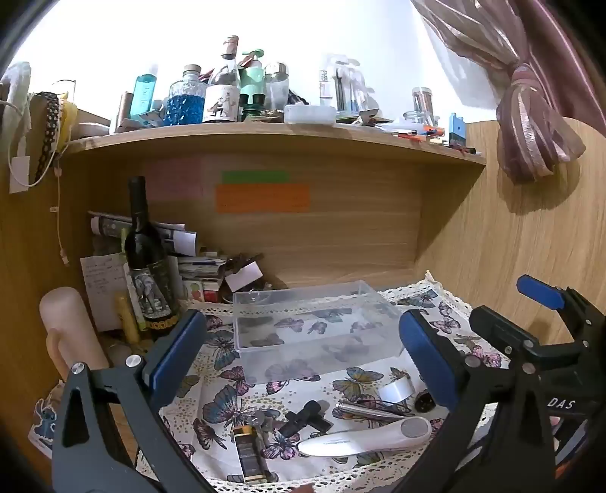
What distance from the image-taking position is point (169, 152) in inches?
13.96

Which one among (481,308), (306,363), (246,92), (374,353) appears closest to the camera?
(481,308)

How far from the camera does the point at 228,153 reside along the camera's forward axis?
1.468 ft

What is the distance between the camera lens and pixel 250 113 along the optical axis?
29.8 centimetres

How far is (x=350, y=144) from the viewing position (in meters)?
0.326

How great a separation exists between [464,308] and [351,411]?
36.1cm

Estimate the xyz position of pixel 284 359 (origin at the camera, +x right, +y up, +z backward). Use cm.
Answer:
(-2.5, -15.0, -27.9)

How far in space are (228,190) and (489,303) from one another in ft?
1.988

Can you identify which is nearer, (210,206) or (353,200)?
(210,206)

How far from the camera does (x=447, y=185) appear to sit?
0.474 metres

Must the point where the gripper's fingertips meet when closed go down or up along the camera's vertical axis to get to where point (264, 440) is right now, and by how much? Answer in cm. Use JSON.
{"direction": "down", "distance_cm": 18.9}

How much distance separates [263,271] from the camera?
0.536 metres

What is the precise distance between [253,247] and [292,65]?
452mm

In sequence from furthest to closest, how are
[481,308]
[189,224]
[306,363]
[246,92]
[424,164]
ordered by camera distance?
[424,164]
[189,224]
[246,92]
[306,363]
[481,308]

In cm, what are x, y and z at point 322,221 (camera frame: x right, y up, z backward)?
(4.6, 5.3, -53.6)

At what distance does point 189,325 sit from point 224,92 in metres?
0.303

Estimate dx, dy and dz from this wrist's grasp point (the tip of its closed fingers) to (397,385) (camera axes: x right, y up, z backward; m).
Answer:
(0.118, -0.142, -0.104)

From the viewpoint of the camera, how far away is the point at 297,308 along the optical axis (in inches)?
19.06

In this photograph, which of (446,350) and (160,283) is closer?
(446,350)

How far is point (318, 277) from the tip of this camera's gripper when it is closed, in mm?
444

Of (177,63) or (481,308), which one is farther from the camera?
(177,63)

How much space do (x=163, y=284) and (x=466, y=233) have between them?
0.597 meters

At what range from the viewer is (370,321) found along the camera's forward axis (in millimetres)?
432

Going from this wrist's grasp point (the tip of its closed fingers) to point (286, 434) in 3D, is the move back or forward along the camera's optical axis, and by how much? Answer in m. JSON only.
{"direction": "forward", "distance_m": 0.073}

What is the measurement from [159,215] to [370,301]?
48.3 centimetres

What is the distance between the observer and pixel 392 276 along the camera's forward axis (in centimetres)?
62.0

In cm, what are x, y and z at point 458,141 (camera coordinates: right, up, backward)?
(33.5, 22.3, -38.4)
